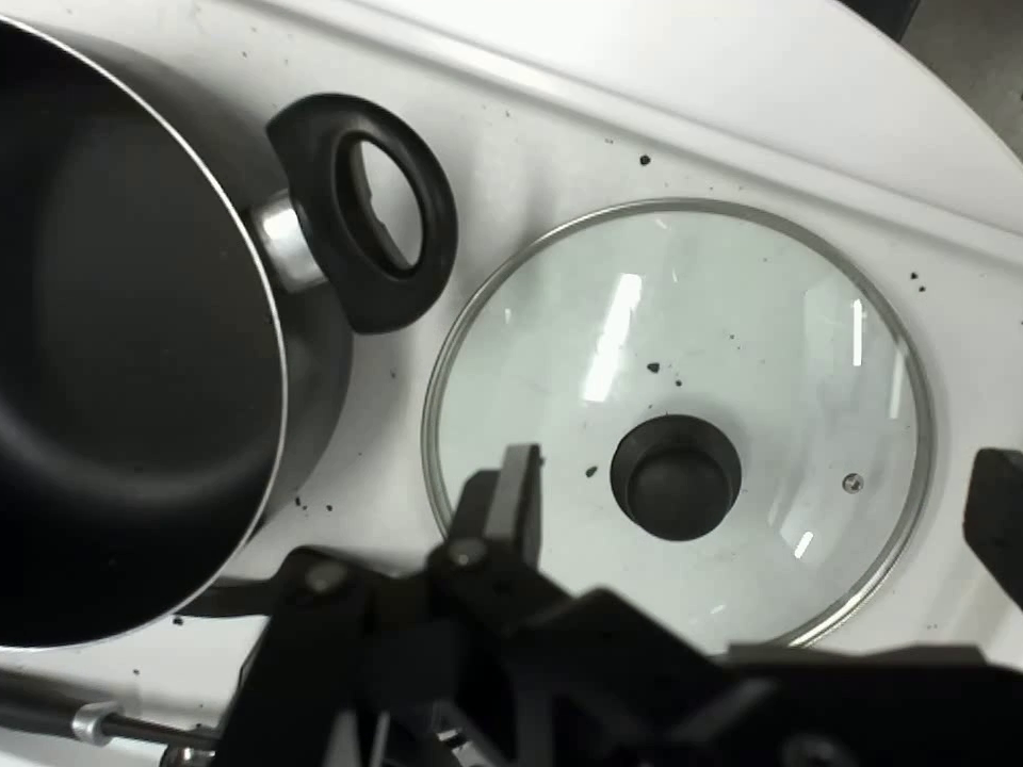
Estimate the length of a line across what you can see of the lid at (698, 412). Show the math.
True span ≈ 24.7 cm
Endpoints: (466, 307), (921, 513)
Apparent span = sqrt((921 - 466)^2 + (513 - 307)^2) = 499 px
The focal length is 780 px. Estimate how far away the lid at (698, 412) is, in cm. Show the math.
Distance = focal length * true span / apparent span = 780 * 24.7 / 499 = 38.6 cm
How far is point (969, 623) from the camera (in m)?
0.395
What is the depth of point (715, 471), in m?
0.347
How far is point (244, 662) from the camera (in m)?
0.434
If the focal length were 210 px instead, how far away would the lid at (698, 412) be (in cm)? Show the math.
Distance = focal length * true span / apparent span = 210 * 24.7 / 499 = 10.4 cm
